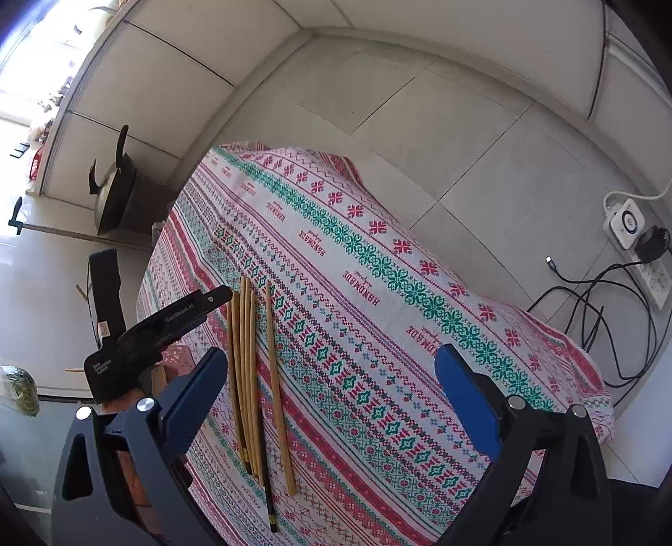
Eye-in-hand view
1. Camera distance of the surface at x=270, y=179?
298 millimetres
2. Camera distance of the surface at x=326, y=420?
209 millimetres
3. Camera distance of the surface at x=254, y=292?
277 millimetres
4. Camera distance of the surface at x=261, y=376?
257 millimetres
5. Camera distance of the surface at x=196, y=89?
735 millimetres
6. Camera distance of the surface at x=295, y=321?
243 millimetres
